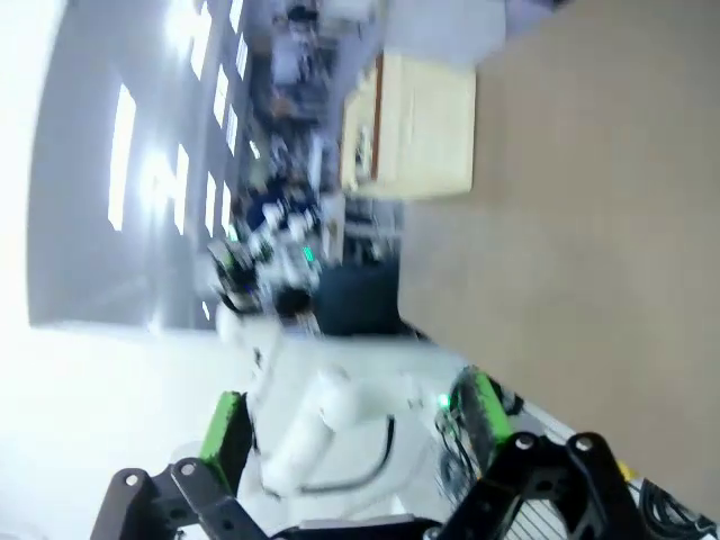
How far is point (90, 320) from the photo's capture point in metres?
2.270

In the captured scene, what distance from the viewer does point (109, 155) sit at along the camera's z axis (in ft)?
7.735

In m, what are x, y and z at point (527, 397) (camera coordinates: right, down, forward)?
(0.258, 0.186, 0.567)

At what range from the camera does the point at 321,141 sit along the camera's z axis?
4940 millimetres

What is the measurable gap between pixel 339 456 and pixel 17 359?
182.1 cm

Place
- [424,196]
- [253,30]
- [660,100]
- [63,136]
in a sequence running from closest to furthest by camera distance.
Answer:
[660,100]
[424,196]
[63,136]
[253,30]

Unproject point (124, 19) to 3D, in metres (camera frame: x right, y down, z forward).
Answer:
(-1.648, -1.804, 2.052)

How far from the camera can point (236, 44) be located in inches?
171.75

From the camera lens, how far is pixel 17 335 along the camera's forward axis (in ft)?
4.924

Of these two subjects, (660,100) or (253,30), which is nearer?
(660,100)

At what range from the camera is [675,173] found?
12.62 inches

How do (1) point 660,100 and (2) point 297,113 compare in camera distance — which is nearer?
(1) point 660,100

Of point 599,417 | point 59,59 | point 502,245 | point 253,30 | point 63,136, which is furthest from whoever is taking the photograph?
point 253,30

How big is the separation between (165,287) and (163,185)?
104.4 centimetres

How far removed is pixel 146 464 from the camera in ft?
5.678

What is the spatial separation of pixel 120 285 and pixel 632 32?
327.6 cm

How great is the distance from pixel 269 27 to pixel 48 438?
17.027 feet

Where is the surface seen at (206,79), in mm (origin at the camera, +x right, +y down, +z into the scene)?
(-1702, -2199, 3876)

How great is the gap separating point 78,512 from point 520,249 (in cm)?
260.6

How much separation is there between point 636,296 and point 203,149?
4570 mm

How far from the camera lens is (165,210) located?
11.751 ft

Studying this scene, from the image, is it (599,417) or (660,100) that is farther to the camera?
(599,417)

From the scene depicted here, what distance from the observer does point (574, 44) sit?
451 mm
